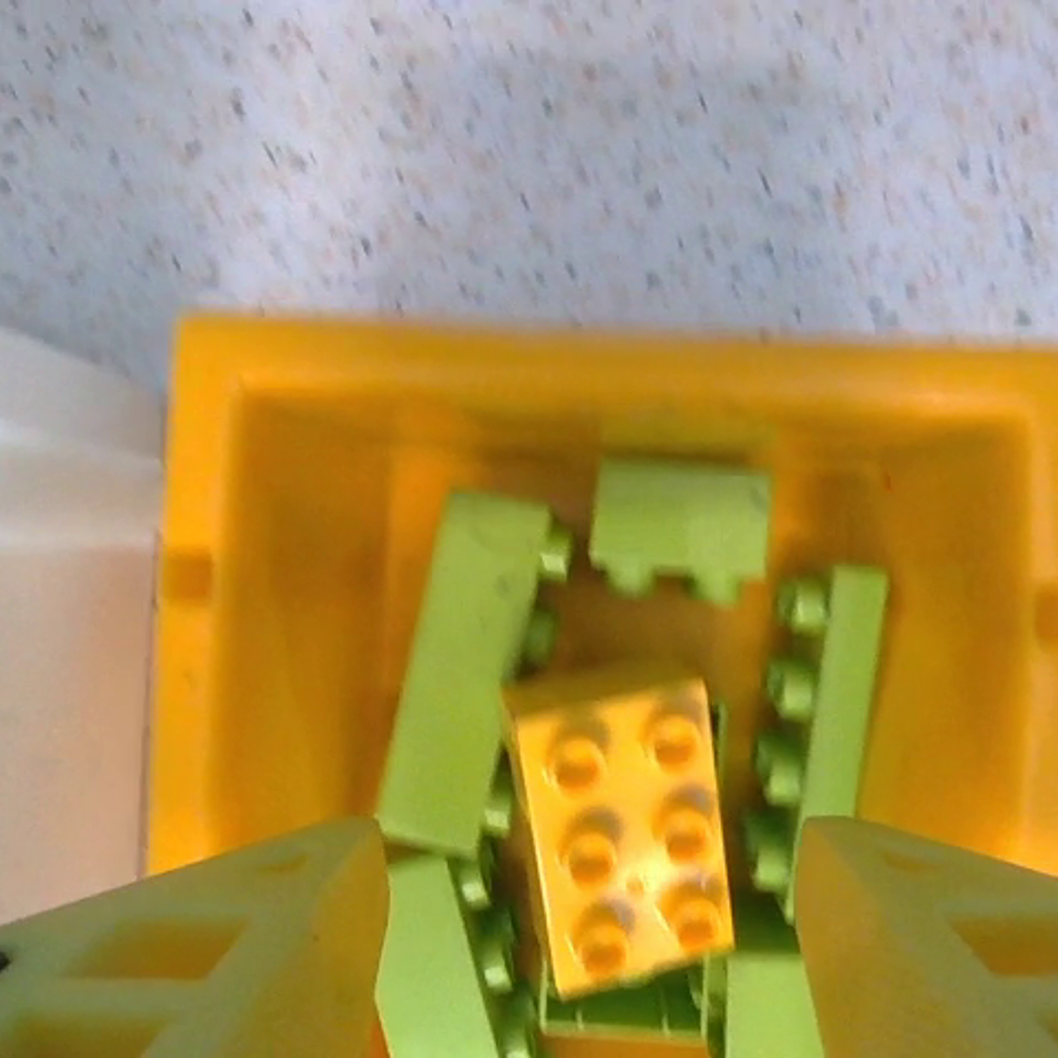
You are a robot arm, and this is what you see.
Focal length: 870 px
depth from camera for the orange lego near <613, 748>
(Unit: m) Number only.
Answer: 0.140
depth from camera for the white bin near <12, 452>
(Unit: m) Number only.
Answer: 0.127
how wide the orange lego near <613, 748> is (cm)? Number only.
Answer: 3.2
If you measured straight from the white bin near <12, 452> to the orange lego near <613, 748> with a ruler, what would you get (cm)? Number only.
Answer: 10.2
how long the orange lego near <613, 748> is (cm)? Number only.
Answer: 5.0
